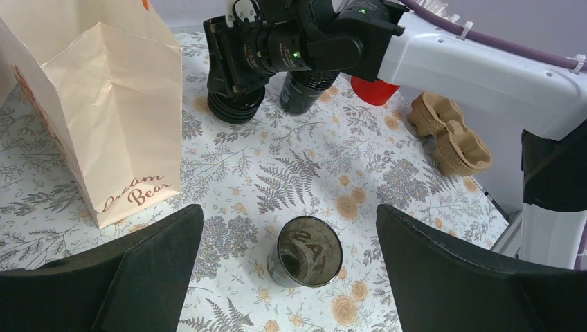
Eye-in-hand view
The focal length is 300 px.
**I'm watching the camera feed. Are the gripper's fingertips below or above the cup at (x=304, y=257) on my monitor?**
above

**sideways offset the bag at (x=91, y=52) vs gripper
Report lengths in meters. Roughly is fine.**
left by 0.14 m

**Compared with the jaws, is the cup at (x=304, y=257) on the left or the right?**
right

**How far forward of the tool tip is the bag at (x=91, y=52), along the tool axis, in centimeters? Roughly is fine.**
11 cm

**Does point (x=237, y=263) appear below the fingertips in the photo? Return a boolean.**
true

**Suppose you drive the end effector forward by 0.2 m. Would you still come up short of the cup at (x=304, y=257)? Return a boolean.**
false

